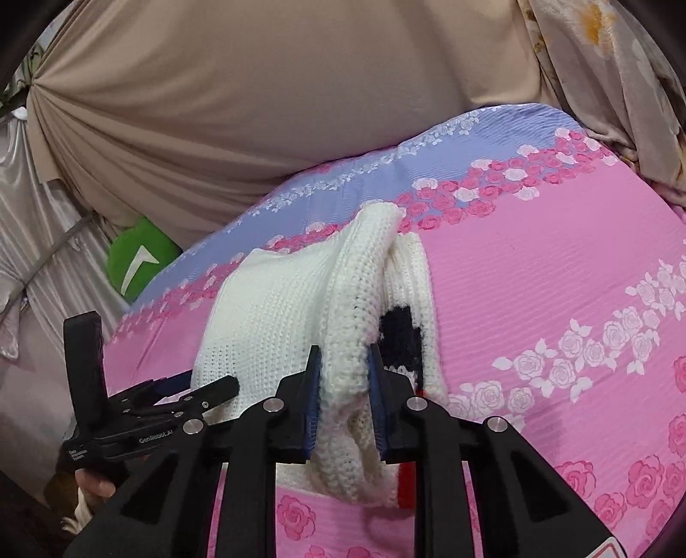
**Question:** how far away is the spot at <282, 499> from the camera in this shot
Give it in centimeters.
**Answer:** It's roughly 16.2 centimeters from the lens.

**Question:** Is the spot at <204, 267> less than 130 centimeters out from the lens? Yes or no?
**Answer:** Yes

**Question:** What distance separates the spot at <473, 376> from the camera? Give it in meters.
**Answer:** About 0.172 meters from the camera.

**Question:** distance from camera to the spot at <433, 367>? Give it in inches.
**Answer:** Somewhere near 6.5 inches.

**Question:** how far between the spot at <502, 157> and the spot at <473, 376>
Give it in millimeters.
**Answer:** I'd say 356 millimeters.

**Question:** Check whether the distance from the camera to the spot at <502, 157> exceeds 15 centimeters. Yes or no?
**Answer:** Yes

